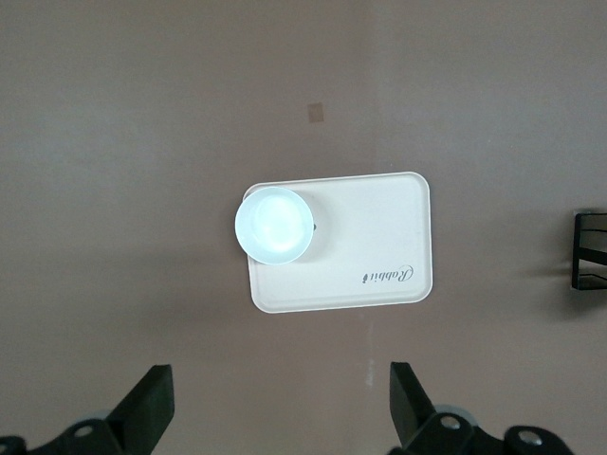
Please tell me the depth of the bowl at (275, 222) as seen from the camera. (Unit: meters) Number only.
0.591
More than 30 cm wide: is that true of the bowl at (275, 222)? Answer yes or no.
No.
